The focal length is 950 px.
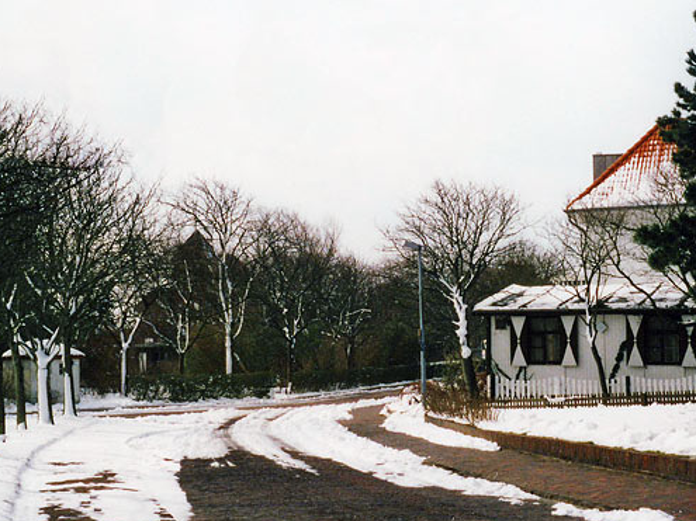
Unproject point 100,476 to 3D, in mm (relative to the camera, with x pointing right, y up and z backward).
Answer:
(-4136, -3623, -16057)

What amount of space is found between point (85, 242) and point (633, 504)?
27662mm

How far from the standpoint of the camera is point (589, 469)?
48.8ft

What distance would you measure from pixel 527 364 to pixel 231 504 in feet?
74.2

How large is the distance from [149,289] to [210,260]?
709cm

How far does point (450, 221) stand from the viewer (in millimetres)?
47751

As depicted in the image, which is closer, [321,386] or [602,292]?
[602,292]

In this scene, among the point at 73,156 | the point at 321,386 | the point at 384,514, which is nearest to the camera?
the point at 384,514

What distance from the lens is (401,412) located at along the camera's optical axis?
31.4 metres

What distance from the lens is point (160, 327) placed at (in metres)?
72.2

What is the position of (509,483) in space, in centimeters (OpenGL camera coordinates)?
(237, -328, -1387)

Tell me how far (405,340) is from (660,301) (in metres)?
39.8

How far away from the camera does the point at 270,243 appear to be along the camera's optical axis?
63.5 meters

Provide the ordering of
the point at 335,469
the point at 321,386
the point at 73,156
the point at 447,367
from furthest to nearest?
the point at 321,386 → the point at 447,367 → the point at 73,156 → the point at 335,469

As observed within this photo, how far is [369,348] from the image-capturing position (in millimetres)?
74921

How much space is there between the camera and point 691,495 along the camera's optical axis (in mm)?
11879

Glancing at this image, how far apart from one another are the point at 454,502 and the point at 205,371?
5147cm

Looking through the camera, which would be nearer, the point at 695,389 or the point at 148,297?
the point at 695,389

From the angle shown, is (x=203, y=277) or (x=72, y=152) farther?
(x=203, y=277)

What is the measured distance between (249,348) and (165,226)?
55.7 feet

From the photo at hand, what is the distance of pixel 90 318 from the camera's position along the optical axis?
4197cm

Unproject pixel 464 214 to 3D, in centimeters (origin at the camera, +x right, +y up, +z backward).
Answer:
(592, 235, -4804)

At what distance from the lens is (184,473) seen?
1669cm
